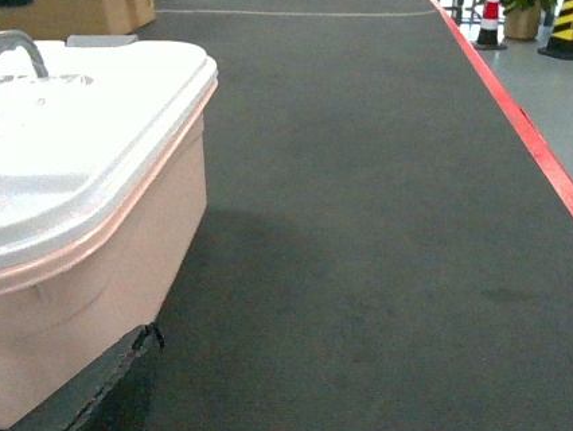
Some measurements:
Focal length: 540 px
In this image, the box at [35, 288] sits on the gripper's left.
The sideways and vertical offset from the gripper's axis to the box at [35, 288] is 14.7 cm to the left and 8.5 cm down.
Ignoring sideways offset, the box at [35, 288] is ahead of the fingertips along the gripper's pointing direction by 12.3 cm.
